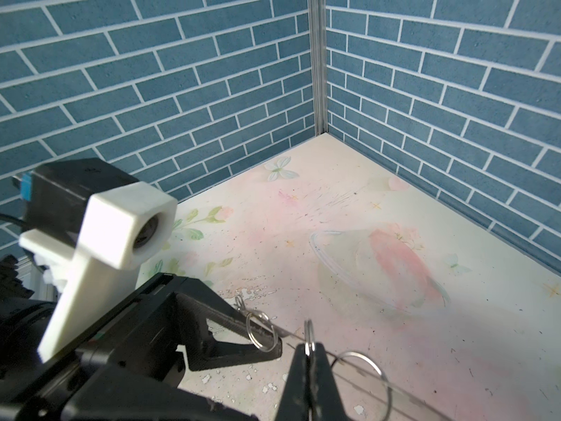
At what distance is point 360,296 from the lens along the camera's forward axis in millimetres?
397

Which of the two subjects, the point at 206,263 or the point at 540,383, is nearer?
the point at 540,383

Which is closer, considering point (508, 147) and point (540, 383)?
point (540, 383)

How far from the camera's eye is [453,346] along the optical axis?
0.321m

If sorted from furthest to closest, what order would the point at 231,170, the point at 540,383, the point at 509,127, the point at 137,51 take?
the point at 231,170 > the point at 137,51 > the point at 509,127 > the point at 540,383

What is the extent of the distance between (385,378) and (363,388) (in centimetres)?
3.5

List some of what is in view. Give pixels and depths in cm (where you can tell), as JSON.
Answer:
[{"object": "worktop", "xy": [401, 182], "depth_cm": 56.7}, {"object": "keyring", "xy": [308, 329]}]

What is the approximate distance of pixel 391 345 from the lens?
339 mm

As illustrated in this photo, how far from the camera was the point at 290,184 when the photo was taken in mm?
630

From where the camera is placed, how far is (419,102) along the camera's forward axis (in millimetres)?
487

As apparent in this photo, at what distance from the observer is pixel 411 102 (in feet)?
1.648

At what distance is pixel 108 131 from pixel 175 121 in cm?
13.0

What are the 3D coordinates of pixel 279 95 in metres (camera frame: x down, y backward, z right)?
(-0.307, -0.700, 0.004)

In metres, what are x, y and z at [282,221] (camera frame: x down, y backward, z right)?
(0.026, -0.547, 0.008)

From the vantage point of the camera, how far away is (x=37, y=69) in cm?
45.8

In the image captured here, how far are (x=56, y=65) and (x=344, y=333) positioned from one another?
0.644m

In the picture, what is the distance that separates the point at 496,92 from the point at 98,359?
0.561m

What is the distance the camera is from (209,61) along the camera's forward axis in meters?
0.571
